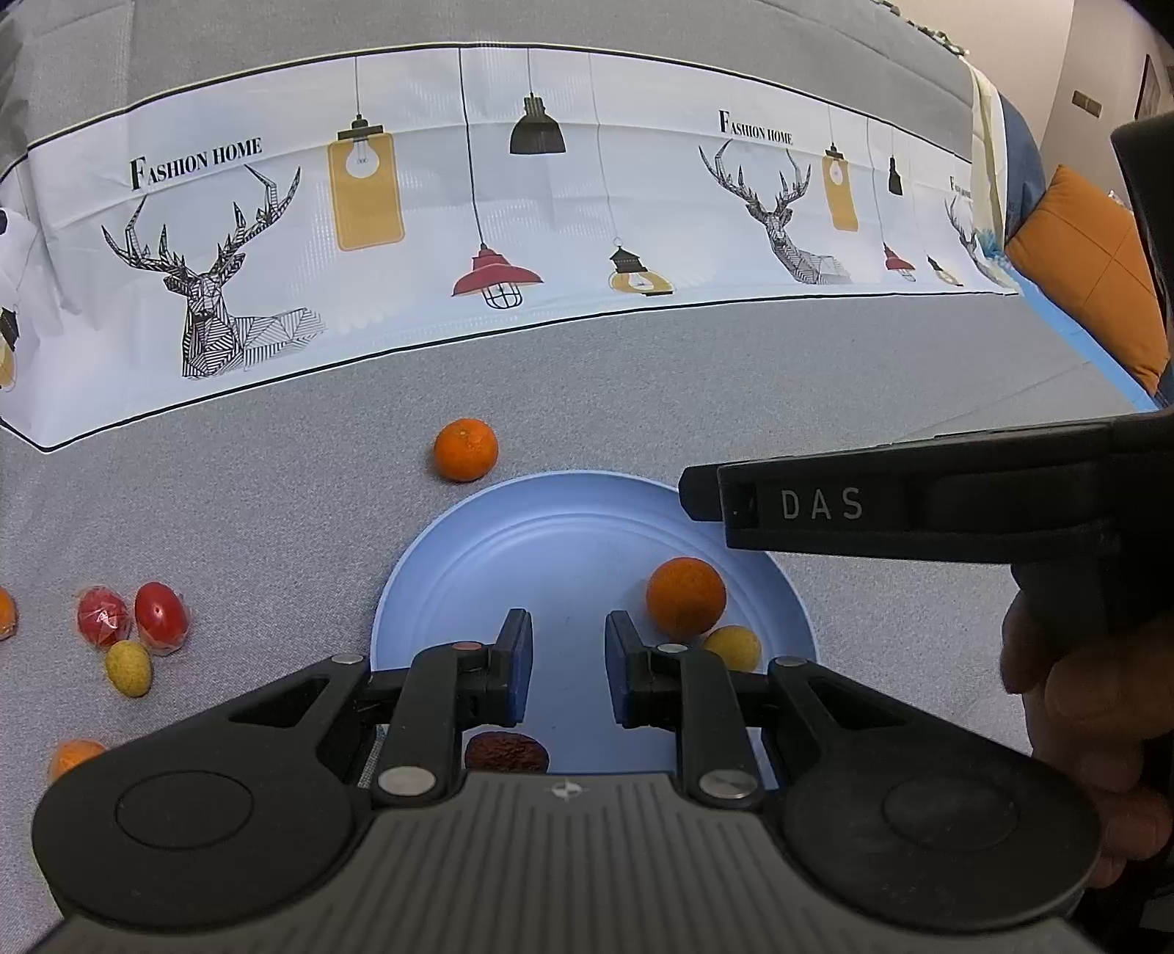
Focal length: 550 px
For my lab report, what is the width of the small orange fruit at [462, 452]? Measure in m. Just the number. 0.037
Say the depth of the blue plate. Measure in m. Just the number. 0.279
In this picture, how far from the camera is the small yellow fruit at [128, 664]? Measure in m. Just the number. 0.183
